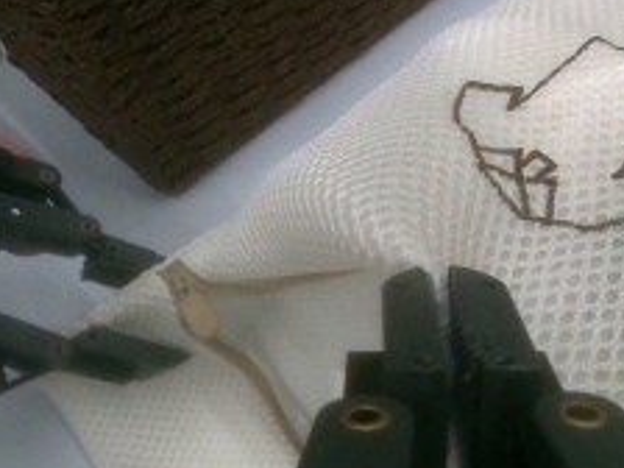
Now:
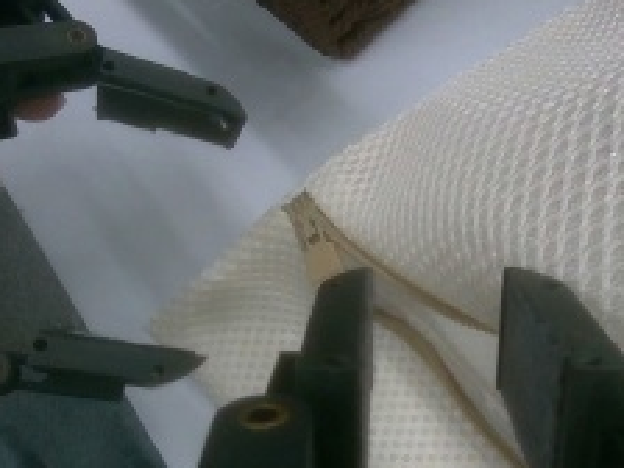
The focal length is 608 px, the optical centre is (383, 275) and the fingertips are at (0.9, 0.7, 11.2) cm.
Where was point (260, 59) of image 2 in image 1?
[104, 191]
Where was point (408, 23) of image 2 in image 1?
[225, 169]
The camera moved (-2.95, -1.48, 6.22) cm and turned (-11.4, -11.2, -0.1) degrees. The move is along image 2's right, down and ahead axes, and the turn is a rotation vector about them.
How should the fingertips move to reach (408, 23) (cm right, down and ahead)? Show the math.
Match in image 1: (225, 169)
Lens distortion: small
With the camera's turn undone = (225, 169) rotated by (11.4, 11.2, 0.1) degrees = (343, 43)
Disparity in x = 343 - 408 = -65 px
Pixels from centre = 343 - 383 = -40 px
Depth = (focal length · move right - pixels from centre · move ahead) / disparity = (608 · (-2.95) - (-40) · 6.22) / (-65) = (-1793.6 - (-248.8)) / (-65) = -1544.8 / (-65) = 23.8 cm
Right of the camera = (x - centre x) · depth / focal length = (408 - 383) · 23.8 / 608 = 1.0 cm
Down from the camera = (y - centre y) · depth / focal length = (23 - 275) · 23.8 / 608 = -9.9 cm
From the fingertips = (right, down, depth) - fingertips = (1.0, -9.9, 23.8) - (0.9, 0.7, 11.2) = (0.1, -10.6, 12.6) cm
Between the fingers? no
